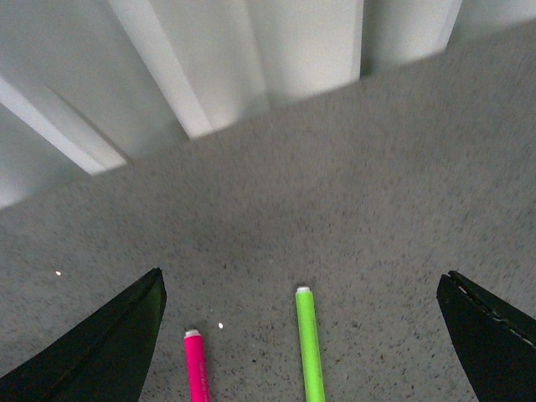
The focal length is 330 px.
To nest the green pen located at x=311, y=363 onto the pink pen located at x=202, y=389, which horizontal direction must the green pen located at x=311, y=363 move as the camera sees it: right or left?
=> Left.
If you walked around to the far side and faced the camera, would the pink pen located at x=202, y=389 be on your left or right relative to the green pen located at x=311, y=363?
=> Right.
